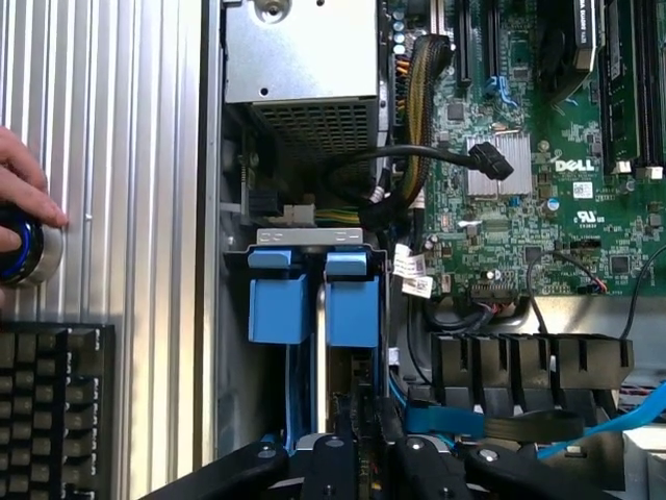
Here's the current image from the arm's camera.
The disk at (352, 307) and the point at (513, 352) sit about 4.3 inches from each other.
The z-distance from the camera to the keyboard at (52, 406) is 12.1 inches.
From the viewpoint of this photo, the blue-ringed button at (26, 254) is 12.7 inches away.
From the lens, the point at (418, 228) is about 10.0 inches away.
